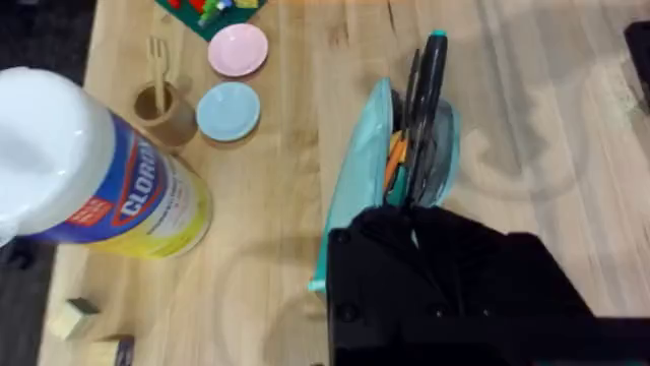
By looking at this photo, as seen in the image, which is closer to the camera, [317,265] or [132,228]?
[132,228]

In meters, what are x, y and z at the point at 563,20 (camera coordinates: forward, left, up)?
(0.465, -0.303, 0.208)

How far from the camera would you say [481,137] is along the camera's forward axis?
42.9 cm

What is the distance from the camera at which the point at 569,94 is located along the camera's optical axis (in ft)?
1.431

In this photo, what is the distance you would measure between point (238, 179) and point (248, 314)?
0.153 metres

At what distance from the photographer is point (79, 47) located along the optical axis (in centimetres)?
162.2

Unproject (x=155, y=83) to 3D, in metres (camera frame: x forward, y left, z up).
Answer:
(0.415, 0.186, 0.115)

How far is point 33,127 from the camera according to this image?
0.231 meters

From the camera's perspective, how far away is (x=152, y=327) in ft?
1.307

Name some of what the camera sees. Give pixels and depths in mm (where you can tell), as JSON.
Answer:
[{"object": "open bag", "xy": [355, 173], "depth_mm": 346}, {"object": "dark pen", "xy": [425, 102]}]

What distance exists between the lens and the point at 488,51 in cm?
46.1

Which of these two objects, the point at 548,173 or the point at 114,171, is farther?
the point at 548,173

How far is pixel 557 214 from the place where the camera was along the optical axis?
1.304 ft

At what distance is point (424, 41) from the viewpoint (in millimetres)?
474

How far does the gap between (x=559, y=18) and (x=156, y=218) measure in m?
0.523

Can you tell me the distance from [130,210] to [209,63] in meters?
0.274

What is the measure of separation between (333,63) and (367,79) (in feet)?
0.162

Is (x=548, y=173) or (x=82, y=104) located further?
(x=548, y=173)
